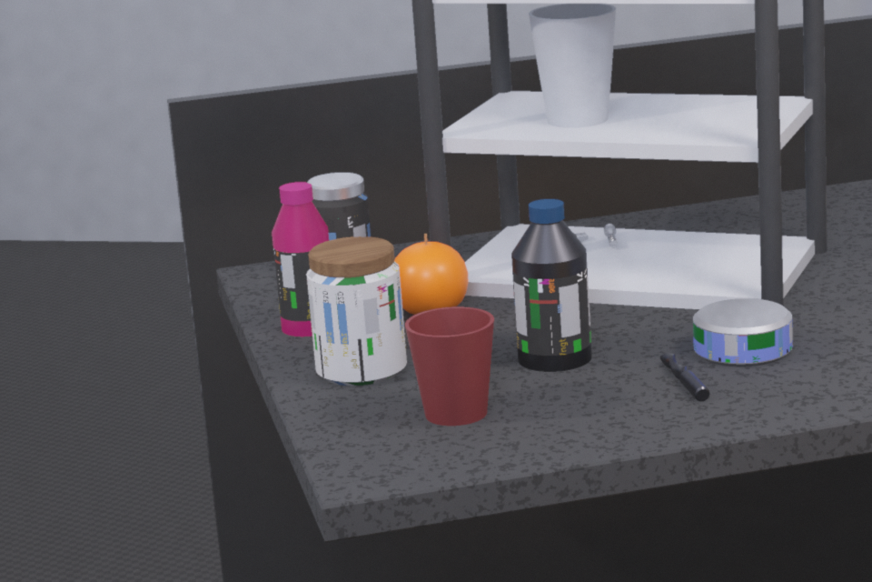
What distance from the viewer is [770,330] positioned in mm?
1727

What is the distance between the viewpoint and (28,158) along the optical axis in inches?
218.27

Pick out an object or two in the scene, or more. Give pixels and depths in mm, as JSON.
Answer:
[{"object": "bolt", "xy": [610, 235], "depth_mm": 2045}]

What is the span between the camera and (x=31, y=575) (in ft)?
11.81

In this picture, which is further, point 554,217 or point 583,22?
point 583,22

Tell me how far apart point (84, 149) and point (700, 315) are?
3.93 metres

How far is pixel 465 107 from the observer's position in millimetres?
2377

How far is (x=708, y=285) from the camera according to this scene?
190.6 centimetres

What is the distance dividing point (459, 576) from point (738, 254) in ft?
2.42

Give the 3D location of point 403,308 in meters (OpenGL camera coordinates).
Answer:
(-0.030, -0.017, -1.911)

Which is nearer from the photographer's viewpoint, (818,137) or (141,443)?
(818,137)

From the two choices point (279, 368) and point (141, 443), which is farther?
point (141, 443)

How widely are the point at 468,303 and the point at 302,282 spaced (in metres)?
0.17

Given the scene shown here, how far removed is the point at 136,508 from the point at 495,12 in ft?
6.59

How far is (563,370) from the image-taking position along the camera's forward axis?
1759 millimetres

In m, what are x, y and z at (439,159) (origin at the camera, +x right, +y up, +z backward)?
(0.003, 0.124, -1.930)

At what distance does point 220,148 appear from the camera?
7.629 feet

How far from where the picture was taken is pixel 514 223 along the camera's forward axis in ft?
7.00
